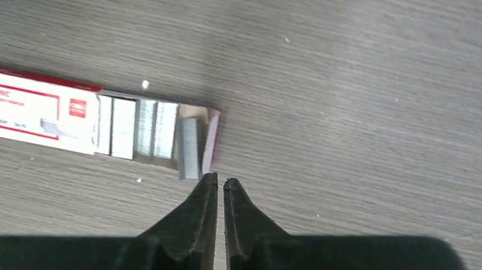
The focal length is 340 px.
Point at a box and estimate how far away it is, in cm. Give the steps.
Pixel: (28, 107)
Edge pixels: (85, 153), (99, 86)
Size in the image = √((99 − 85)² + (153 − 86)²) = 68 px
Physical size ≈ 4.1 cm
Depth = focal length × physical size ÷ size in the image = 340 × 4.1 ÷ 68 = 20.5 cm
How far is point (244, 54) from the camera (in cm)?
18.0
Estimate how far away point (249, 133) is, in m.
0.20
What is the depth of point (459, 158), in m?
0.20
